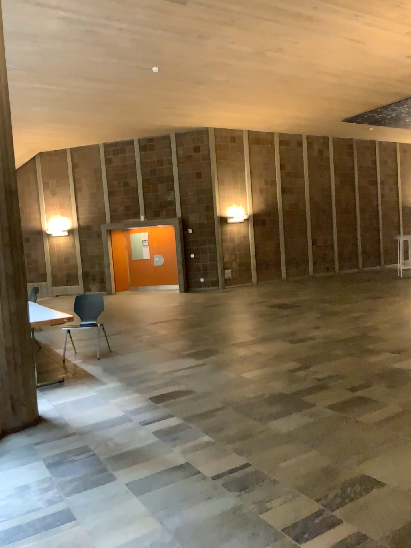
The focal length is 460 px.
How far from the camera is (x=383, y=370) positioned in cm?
468

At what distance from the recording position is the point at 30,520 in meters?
2.50

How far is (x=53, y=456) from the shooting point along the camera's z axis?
10.6 ft

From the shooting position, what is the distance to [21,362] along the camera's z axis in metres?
3.76

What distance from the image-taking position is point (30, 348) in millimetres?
3838

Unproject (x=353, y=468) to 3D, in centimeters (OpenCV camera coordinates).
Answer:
(89, 120, 280)

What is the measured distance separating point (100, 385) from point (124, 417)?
994mm

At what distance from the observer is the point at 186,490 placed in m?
2.68

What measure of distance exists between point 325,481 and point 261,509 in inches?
18.2

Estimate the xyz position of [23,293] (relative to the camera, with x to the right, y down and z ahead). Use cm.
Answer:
(-153, 18, 385)

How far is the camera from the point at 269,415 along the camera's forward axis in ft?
12.1

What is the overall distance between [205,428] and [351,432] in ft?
3.52

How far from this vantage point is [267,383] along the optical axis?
448cm

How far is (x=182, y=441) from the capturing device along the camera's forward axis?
3.34m

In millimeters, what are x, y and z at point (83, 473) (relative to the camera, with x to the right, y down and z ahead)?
(-790, 1291, 2953)
